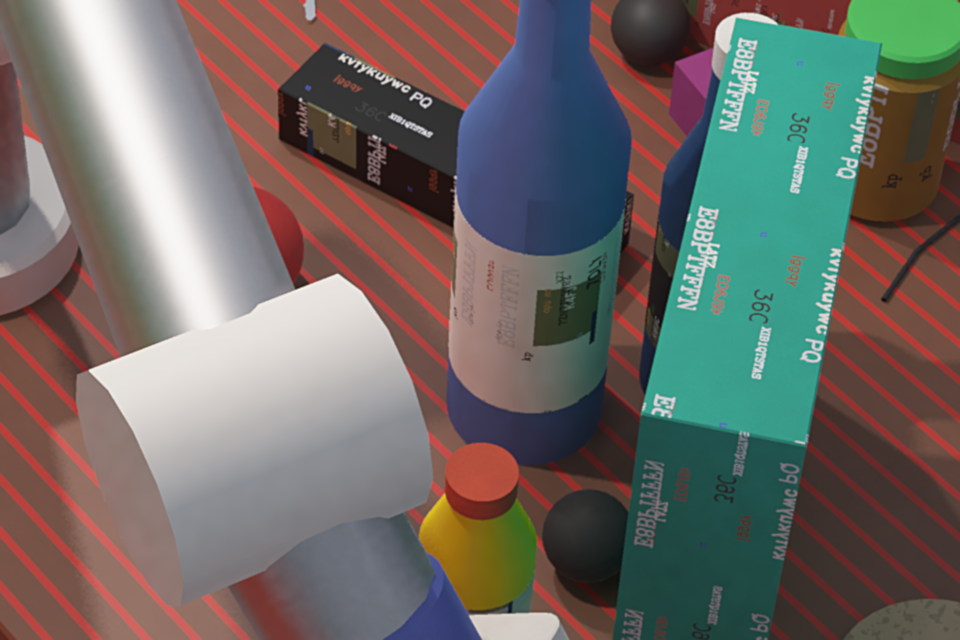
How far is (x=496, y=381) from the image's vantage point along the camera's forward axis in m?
1.342

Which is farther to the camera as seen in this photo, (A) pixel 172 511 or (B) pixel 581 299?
(B) pixel 581 299

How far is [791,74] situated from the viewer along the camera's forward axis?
46.18 inches

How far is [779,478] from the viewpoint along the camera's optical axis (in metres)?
1.067

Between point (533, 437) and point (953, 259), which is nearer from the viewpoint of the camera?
point (533, 437)

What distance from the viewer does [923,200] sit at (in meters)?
1.486

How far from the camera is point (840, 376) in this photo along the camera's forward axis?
4.682 feet

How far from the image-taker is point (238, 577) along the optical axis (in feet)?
2.973

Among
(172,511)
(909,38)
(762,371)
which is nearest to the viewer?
(172,511)

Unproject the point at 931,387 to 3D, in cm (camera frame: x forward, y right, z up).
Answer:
(142.5, 22.2, -3.3)

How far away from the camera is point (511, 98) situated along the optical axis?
122.9 centimetres

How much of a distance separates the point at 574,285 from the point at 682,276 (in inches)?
7.60

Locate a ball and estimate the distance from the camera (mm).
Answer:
(586, 535), 1311 mm

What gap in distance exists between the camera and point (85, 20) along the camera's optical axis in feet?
3.207

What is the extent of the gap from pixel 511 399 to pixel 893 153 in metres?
0.248

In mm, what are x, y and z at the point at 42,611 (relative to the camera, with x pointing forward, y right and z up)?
(1319, -199, -133)

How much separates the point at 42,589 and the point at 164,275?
1.434 ft
